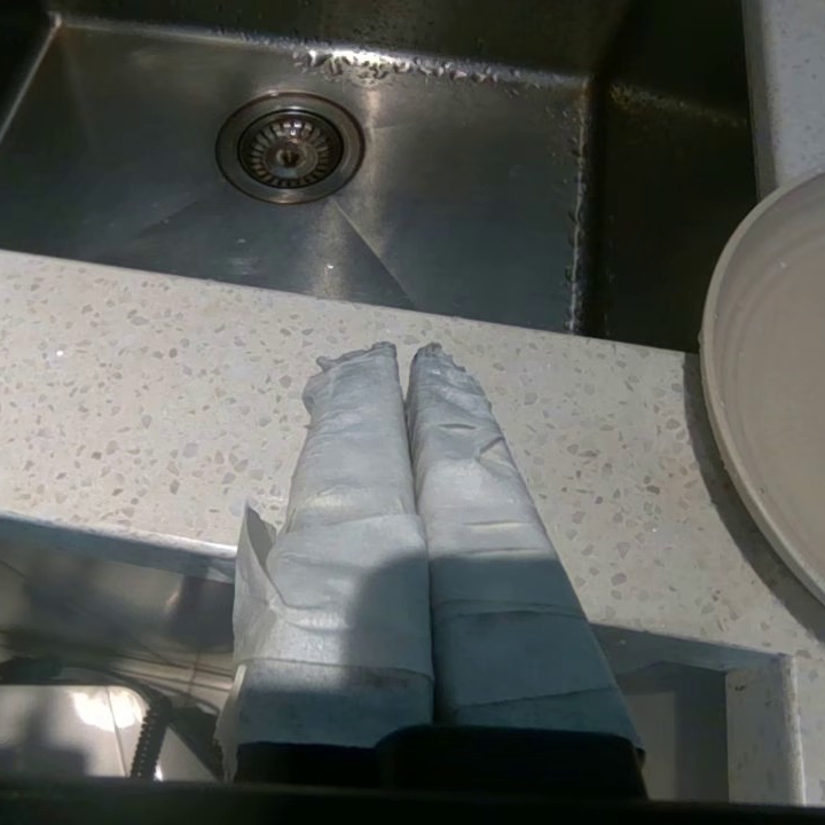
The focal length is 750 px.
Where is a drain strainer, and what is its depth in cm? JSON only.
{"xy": [291, 144], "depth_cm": 60.2}
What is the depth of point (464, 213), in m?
0.57
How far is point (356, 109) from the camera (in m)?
0.62
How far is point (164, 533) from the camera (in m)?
0.24
